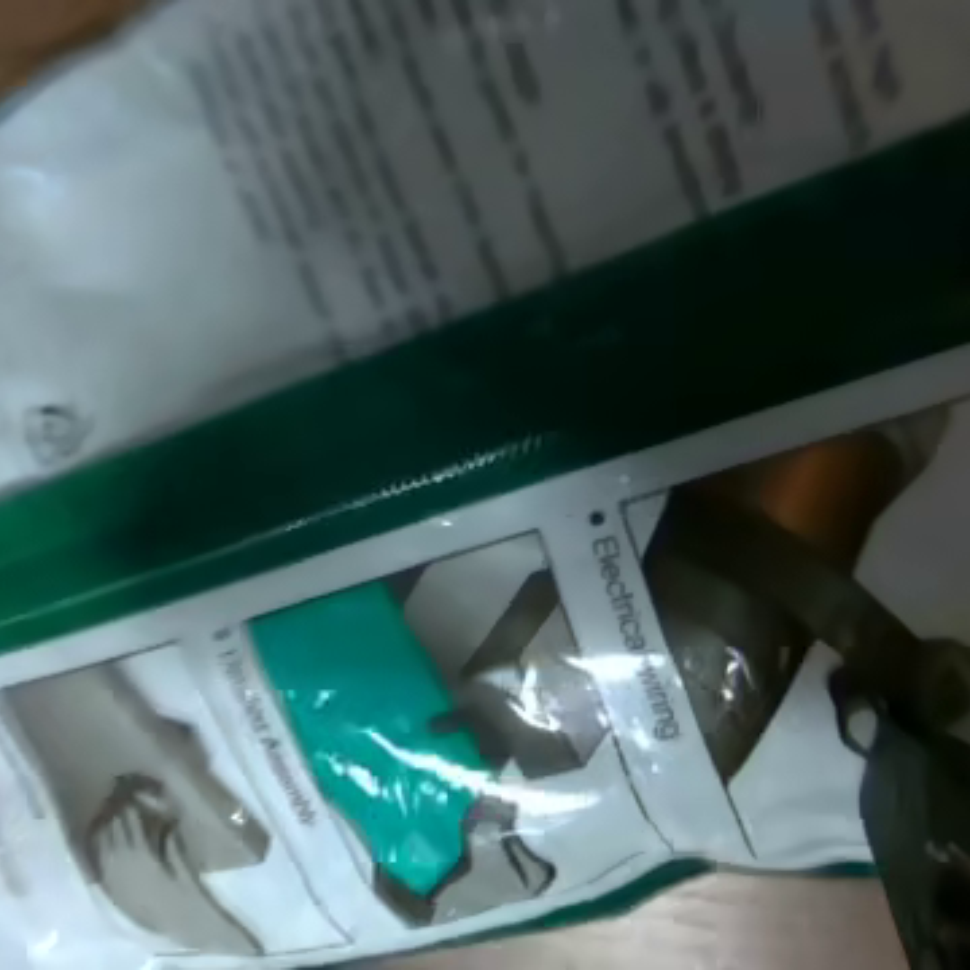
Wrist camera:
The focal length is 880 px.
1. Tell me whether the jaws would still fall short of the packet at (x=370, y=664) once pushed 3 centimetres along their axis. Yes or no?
no
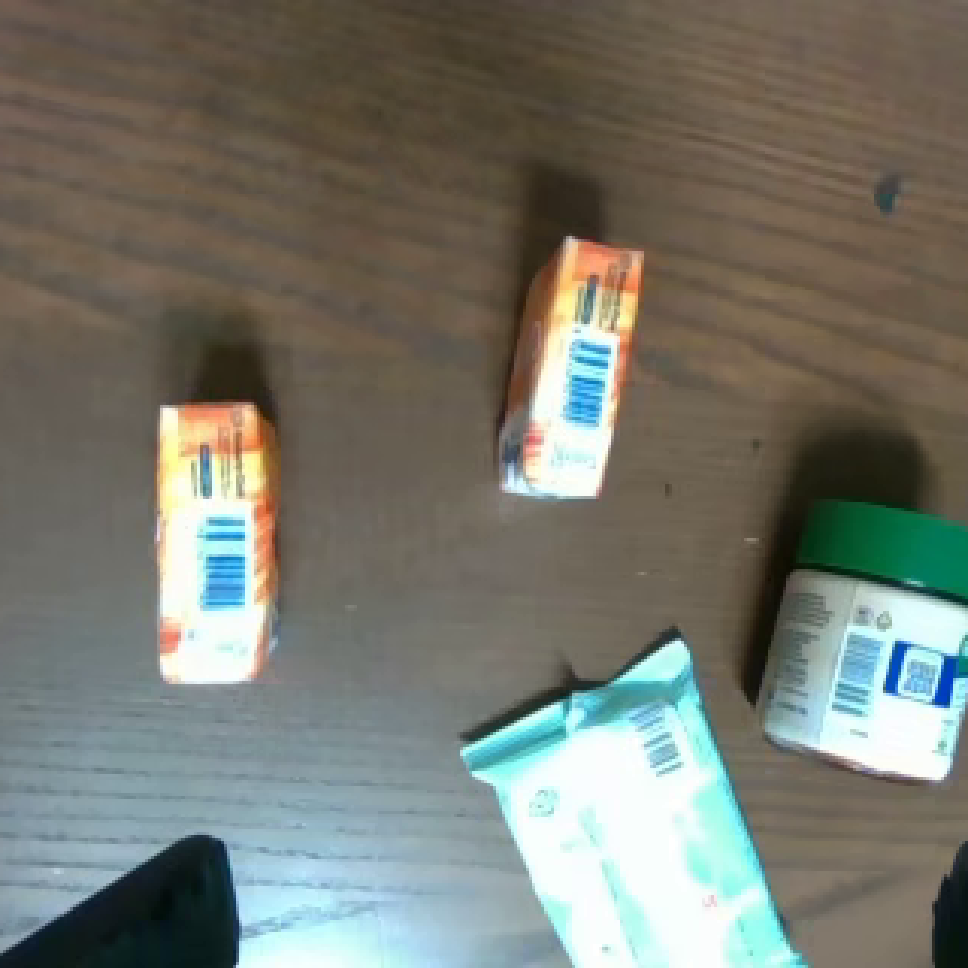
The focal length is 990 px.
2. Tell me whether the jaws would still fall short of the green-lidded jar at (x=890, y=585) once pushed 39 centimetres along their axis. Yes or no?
no
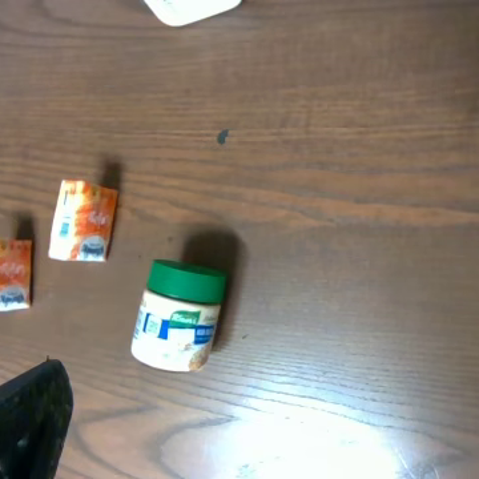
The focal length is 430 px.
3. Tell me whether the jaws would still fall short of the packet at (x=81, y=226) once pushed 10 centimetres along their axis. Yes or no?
yes
